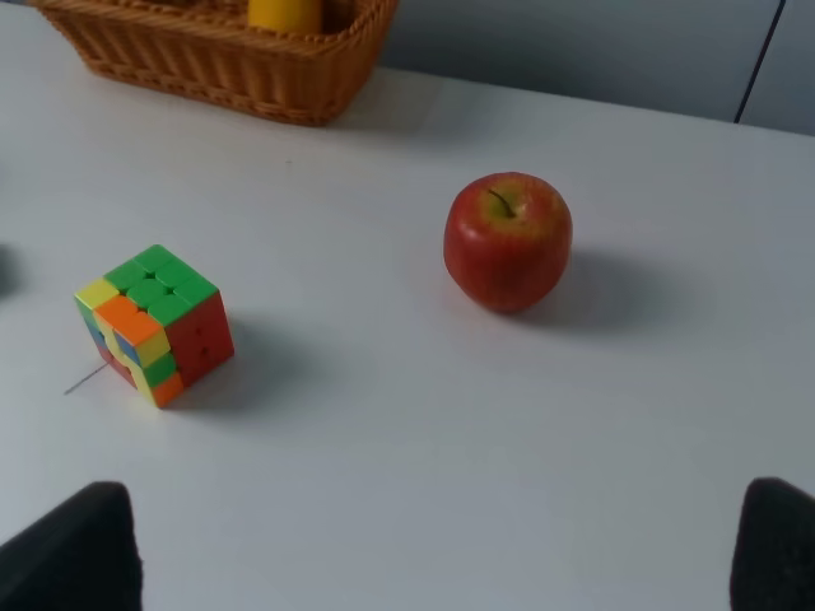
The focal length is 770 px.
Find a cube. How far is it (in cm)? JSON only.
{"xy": [154, 315], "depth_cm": 40.9}
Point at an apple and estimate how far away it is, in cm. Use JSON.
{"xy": [507, 234], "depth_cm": 44.6}
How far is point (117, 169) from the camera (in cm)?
57.0
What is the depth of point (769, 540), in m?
0.114
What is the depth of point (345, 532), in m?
0.396
